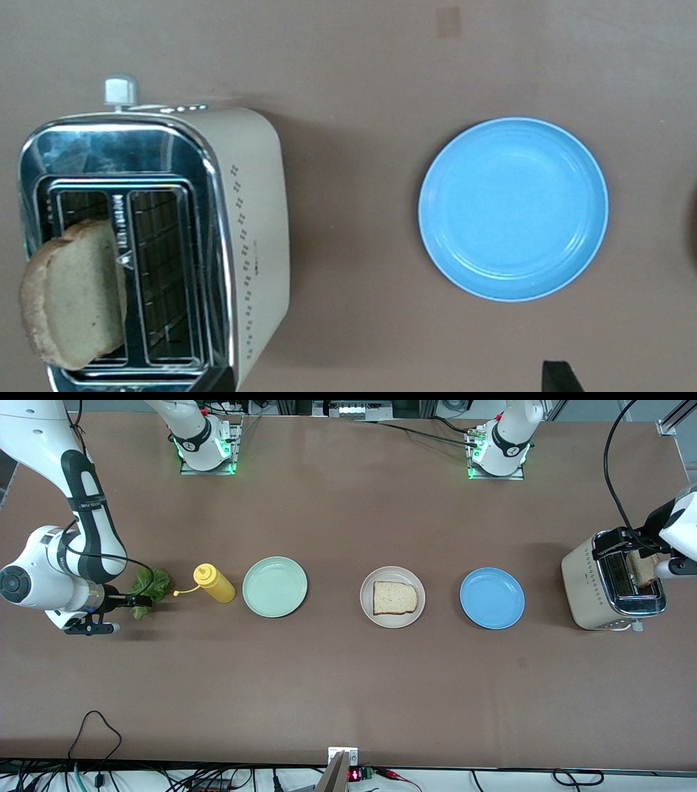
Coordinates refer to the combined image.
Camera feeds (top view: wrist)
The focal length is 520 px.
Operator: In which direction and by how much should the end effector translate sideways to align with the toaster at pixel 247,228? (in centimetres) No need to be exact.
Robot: 14 centimetres left
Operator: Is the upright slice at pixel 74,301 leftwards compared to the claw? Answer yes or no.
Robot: yes
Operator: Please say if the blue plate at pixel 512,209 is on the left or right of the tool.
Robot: right
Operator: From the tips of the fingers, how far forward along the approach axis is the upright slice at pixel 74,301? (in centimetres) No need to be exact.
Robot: about 21 centimetres
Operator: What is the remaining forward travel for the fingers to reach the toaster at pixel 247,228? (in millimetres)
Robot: about 266 millimetres
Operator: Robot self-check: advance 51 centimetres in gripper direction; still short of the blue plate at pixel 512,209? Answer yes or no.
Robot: no
